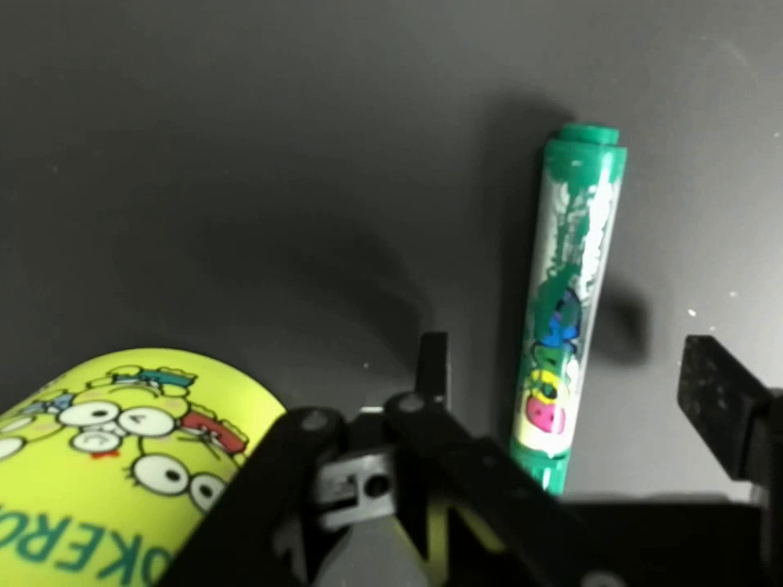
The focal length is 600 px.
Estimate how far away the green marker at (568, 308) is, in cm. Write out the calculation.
Actual span ≈ 1.8 cm
Edge pixels: (527, 302), (596, 313)
Span in the image = √((596 - 527)² + (313 - 302)²) = 70 px
Distance from the camera = focal length × actual span / span in the image = 600 × 1.8 / 70 = 15.4 cm
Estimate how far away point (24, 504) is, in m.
0.097
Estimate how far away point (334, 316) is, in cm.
16.6
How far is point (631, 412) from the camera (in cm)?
18.2
